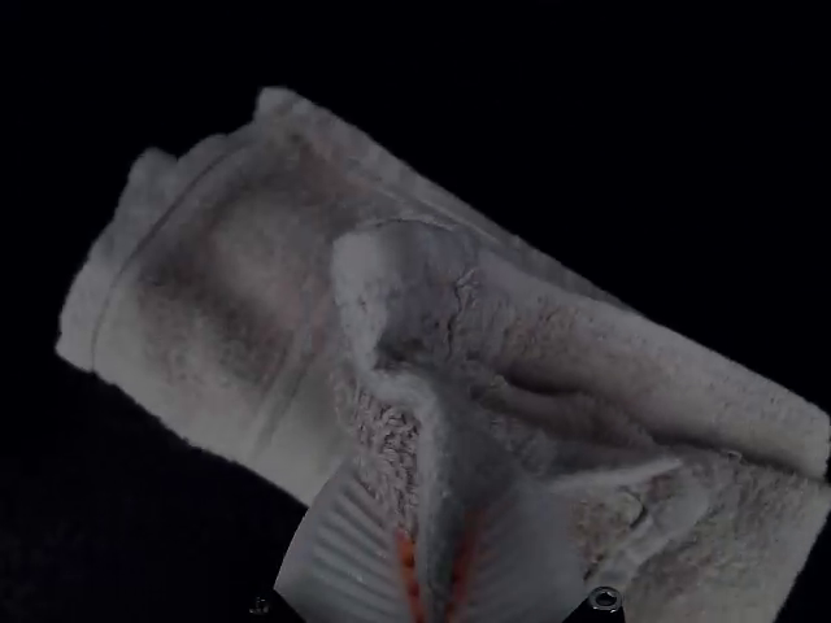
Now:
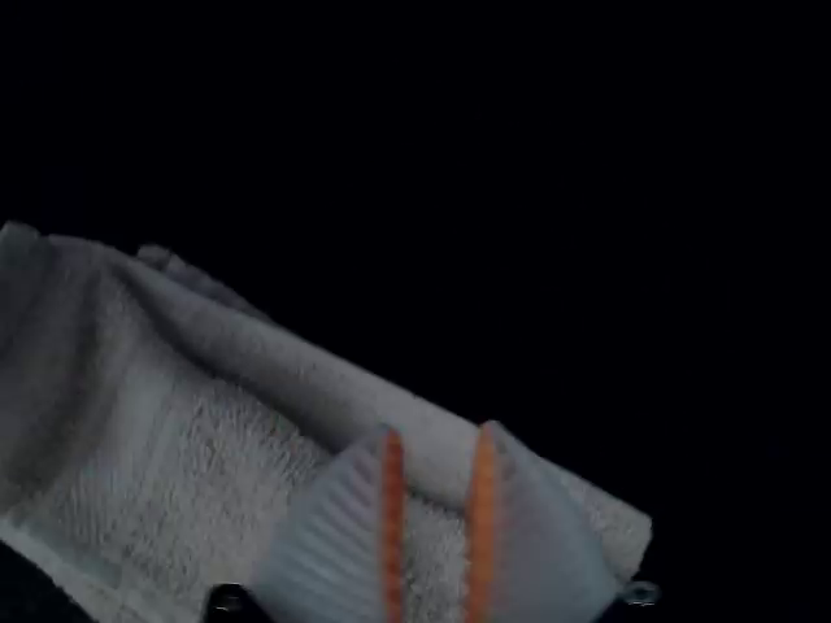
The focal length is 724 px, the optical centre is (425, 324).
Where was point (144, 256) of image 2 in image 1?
[272, 100]
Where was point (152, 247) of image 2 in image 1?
[278, 91]
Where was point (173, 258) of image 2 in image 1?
[304, 103]
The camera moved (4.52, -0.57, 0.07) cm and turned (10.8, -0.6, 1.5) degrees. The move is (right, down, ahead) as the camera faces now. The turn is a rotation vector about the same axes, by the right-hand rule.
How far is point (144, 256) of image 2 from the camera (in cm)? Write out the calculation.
In image 1: (272, 100)
Lens distortion: too large to triangulate
Depth ≈ 21.8 cm
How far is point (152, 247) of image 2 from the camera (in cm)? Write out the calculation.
In image 1: (278, 91)
Lens distortion: too large to triangulate
Depth ≈ 22.2 cm
